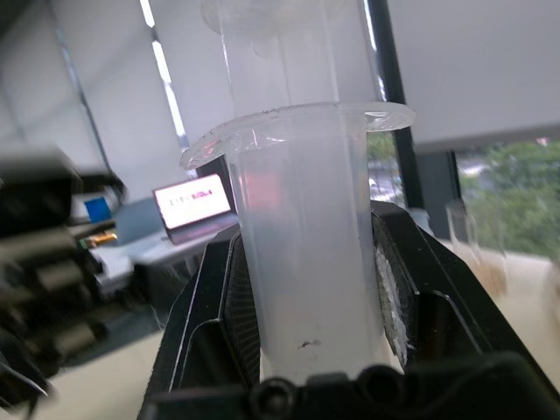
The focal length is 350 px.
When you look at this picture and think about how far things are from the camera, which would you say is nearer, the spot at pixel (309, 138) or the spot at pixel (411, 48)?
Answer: the spot at pixel (309, 138)
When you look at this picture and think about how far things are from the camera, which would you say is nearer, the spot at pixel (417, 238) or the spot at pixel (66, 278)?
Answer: the spot at pixel (417, 238)
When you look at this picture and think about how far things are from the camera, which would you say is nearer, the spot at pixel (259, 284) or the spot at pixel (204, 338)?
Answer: the spot at pixel (204, 338)
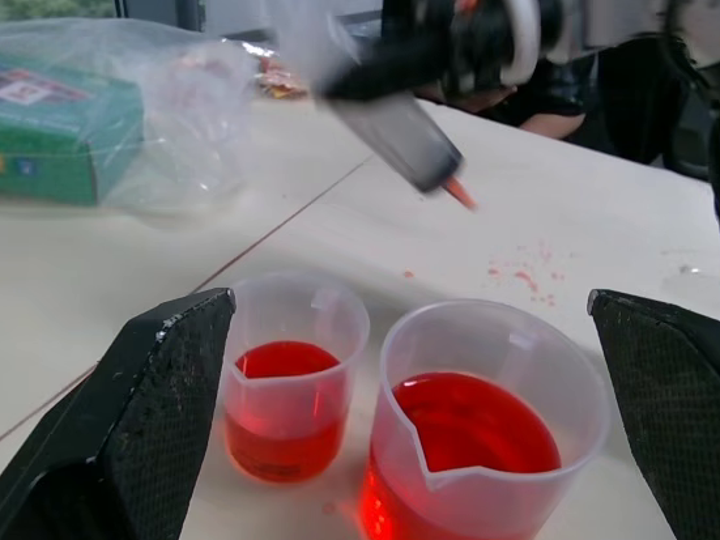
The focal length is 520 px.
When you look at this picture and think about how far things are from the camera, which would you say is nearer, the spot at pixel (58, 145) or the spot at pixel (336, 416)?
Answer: the spot at pixel (336, 416)
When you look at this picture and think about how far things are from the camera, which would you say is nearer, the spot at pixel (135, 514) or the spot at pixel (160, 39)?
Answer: the spot at pixel (135, 514)
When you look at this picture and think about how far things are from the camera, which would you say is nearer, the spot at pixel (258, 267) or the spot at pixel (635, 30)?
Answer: the spot at pixel (635, 30)
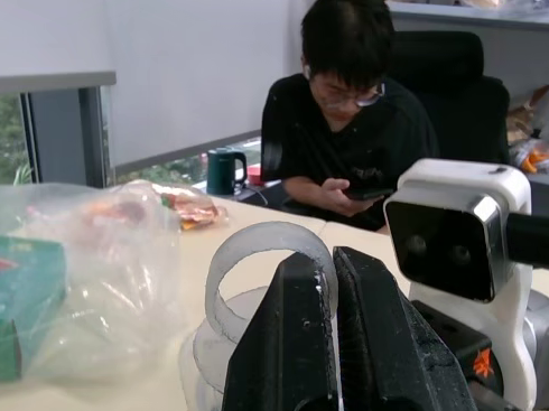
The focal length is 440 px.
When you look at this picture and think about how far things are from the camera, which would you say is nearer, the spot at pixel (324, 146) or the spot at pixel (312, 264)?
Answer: the spot at pixel (312, 264)
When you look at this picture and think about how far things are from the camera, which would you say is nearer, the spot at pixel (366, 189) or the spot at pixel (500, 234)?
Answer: the spot at pixel (500, 234)
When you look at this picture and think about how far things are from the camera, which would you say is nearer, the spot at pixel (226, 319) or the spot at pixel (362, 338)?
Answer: the spot at pixel (362, 338)
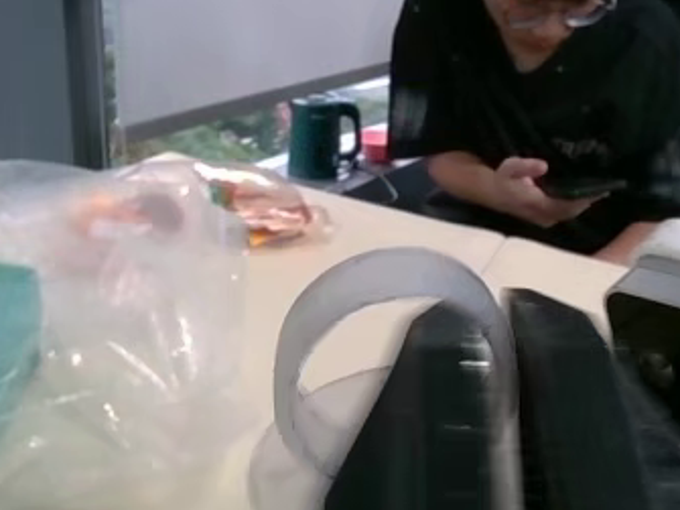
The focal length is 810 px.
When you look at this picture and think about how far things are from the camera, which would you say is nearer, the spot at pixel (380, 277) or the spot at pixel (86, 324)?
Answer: the spot at pixel (380, 277)
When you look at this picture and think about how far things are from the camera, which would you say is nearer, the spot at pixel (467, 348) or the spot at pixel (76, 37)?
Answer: the spot at pixel (467, 348)
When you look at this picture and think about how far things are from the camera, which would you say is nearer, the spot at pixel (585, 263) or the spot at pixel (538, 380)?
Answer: the spot at pixel (538, 380)
